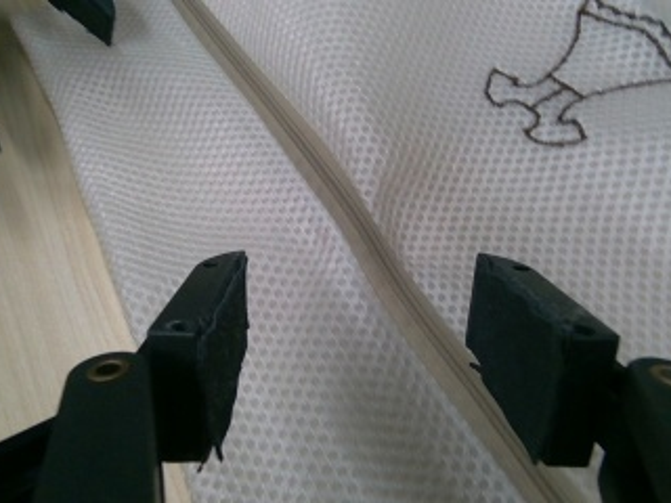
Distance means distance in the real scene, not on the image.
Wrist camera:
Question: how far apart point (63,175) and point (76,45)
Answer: Approx. 7.4 centimeters.

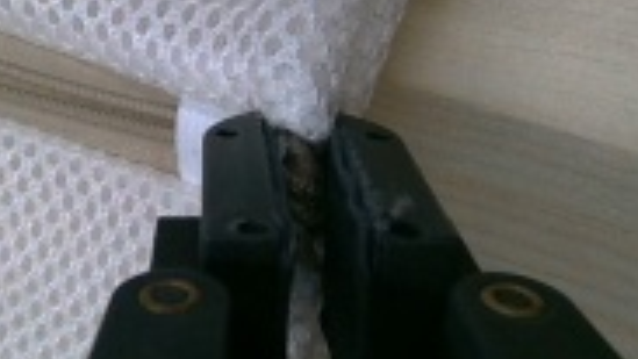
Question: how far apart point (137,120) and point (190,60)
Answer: Approx. 2.7 centimeters.

